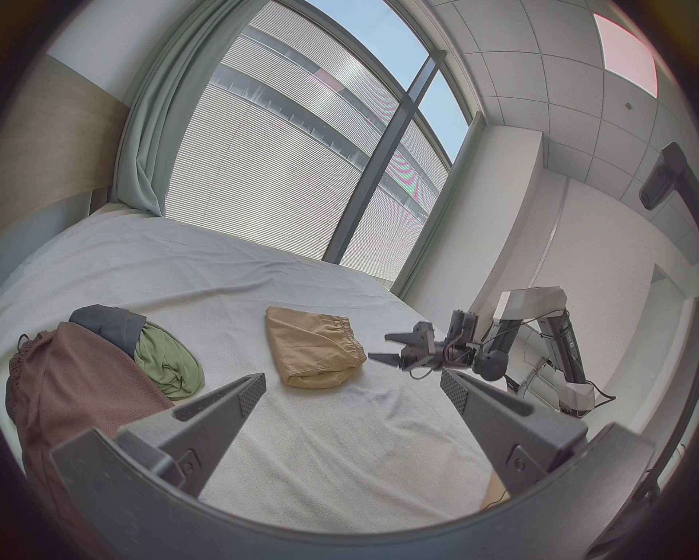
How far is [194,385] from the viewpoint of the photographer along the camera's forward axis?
0.222m

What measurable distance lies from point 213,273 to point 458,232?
7.466 feet

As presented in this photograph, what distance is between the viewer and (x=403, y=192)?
5.737ft

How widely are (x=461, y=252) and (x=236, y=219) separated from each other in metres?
2.155

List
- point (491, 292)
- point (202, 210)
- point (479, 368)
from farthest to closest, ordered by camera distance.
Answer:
point (491, 292), point (202, 210), point (479, 368)

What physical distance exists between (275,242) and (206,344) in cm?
110.7

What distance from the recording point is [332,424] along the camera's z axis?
302mm

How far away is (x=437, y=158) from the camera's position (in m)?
1.852

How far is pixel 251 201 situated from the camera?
1073mm

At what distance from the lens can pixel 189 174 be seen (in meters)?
0.753

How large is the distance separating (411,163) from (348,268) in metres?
1.237

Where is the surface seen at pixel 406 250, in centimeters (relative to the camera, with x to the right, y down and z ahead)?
(68.0, -35.8, 216.5)

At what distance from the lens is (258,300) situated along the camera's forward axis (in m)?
0.555

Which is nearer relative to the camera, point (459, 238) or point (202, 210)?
point (202, 210)

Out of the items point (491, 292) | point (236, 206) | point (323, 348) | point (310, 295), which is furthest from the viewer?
point (491, 292)

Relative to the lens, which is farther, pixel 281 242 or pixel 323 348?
pixel 281 242

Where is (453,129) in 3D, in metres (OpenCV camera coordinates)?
(1.293, -1.861, 1.756)

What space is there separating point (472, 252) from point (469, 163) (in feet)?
3.859

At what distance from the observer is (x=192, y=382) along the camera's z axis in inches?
8.68

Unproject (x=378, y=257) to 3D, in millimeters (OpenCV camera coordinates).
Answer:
(304, -244, 1950)

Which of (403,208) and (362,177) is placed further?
(403,208)

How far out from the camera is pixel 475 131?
1736 millimetres

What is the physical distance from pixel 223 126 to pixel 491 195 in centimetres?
252.4
